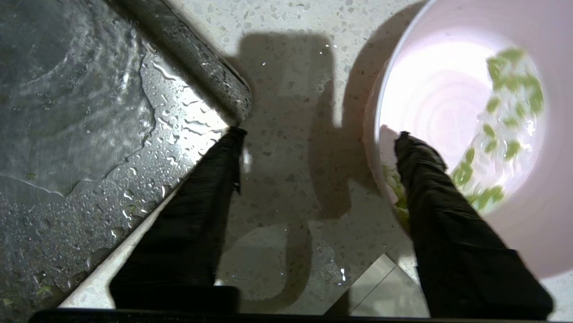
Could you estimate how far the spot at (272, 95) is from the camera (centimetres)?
17.2 centimeters

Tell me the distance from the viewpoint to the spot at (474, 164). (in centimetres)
18.3 centimeters

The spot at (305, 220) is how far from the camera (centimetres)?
17.7 centimeters

